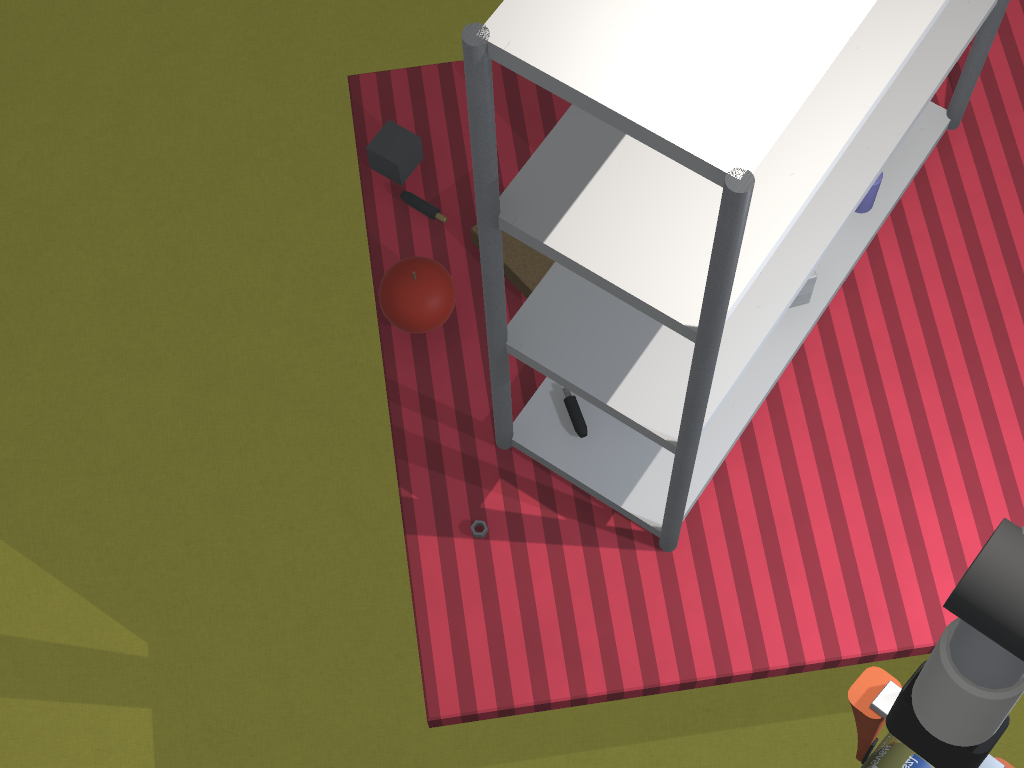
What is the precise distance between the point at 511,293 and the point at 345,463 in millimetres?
810

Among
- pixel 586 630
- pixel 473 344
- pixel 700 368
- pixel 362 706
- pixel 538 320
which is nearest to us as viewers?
pixel 700 368

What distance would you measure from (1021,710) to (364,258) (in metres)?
1.080

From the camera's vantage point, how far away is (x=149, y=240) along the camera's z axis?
7.830 feet

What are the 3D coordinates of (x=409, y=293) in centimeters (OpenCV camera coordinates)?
(-8.8, -7.8, 141.6)

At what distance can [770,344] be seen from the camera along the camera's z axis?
1.439 m

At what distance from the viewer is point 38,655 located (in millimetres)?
2136

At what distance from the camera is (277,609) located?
2154mm

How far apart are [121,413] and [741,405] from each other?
1132mm

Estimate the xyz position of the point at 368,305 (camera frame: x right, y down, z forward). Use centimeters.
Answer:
(-20.4, -11.1, 233.5)

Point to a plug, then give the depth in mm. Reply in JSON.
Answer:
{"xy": [575, 413], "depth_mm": 1404}

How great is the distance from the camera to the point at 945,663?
963mm

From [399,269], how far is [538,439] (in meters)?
0.191

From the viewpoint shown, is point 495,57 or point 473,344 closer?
point 495,57

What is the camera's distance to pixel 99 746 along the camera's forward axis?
2.086 metres

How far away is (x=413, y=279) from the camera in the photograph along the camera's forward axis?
1420 mm

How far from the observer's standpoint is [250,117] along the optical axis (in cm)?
246.9

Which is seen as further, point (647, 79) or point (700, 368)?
point (700, 368)
